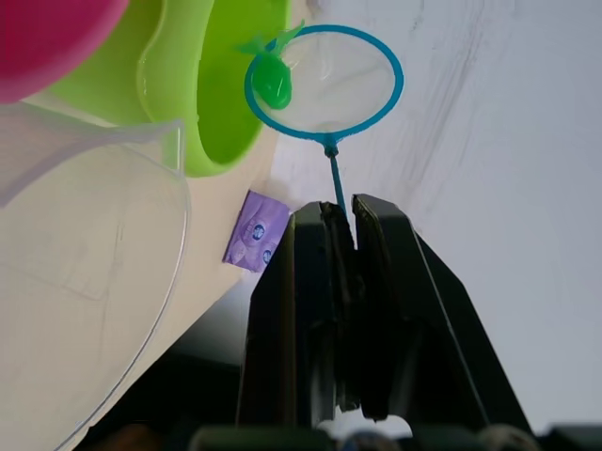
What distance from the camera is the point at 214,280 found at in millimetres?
542

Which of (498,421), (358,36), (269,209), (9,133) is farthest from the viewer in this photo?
(269,209)

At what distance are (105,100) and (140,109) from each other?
0.56 inches

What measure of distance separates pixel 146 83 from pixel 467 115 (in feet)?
1.87

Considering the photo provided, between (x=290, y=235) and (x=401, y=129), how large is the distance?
596 mm

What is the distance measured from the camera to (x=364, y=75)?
0.627ft

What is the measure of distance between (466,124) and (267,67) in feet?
1.71

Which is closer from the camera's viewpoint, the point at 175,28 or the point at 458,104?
the point at 175,28

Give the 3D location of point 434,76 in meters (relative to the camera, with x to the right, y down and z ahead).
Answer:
(0.213, -0.235, 0.591)

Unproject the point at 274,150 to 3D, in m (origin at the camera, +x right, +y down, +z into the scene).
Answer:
(-0.041, -0.107, 0.552)

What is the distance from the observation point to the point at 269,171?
0.57 metres

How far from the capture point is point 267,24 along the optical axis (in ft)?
0.72

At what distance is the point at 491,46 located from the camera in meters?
0.57

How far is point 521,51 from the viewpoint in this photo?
21.85 inches

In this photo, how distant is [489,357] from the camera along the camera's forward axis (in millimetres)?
62

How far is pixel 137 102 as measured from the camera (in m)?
0.16

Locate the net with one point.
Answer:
(324, 83)

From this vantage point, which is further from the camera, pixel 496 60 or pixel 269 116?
pixel 496 60
